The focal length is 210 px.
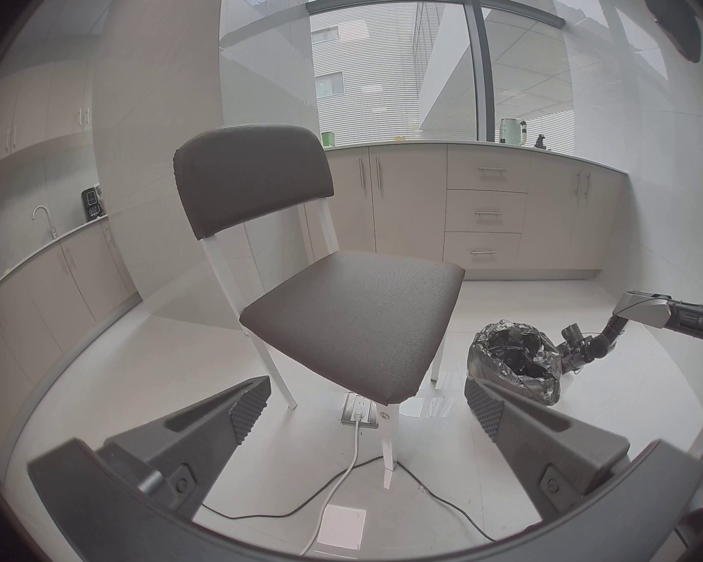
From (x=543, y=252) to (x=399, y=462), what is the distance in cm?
129.3

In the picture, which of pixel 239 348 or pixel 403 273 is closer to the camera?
pixel 403 273

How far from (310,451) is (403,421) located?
11.50 inches

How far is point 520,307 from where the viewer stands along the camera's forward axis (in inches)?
36.26

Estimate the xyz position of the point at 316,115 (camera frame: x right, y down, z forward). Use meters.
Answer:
(-0.262, -1.172, 1.263)

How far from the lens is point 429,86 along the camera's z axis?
1062 millimetres

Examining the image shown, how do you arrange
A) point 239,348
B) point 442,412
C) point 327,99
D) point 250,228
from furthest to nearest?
point 327,99 → point 239,348 → point 250,228 → point 442,412

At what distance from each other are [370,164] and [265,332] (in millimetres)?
917

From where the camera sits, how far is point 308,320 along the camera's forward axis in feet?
1.163

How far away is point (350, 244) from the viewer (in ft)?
3.939

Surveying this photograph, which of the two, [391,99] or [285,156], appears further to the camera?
[391,99]

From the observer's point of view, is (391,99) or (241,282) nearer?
(241,282)

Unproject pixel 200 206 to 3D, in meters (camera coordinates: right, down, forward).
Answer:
(-0.266, -0.128, 0.316)

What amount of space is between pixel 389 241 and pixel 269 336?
0.920 meters

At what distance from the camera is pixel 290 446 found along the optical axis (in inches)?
20.70

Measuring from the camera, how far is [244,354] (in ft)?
2.873

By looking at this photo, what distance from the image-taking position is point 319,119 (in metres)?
1.328

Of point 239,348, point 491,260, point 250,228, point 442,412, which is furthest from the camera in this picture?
point 491,260

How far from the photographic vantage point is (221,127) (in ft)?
1.056

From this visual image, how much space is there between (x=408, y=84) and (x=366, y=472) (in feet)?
6.557

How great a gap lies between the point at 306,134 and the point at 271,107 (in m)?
0.542

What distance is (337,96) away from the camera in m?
1.222

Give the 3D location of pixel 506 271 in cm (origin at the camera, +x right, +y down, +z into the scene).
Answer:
(95.6, -5.4, 112.3)
